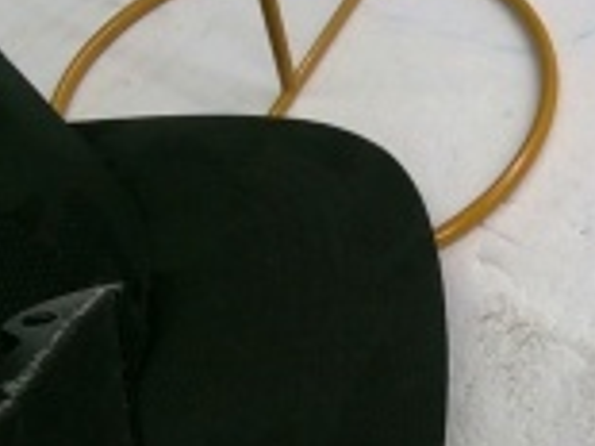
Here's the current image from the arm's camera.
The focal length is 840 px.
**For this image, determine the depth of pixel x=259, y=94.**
Approximately 26.2 centimetres

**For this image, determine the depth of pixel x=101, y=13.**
Approximately 30.7 centimetres

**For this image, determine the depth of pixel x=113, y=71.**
Approximately 28.3 centimetres

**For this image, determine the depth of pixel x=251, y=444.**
Approximately 18.0 centimetres

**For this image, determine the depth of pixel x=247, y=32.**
Approximately 28.3 centimetres

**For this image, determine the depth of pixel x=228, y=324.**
Approximately 20.0 centimetres

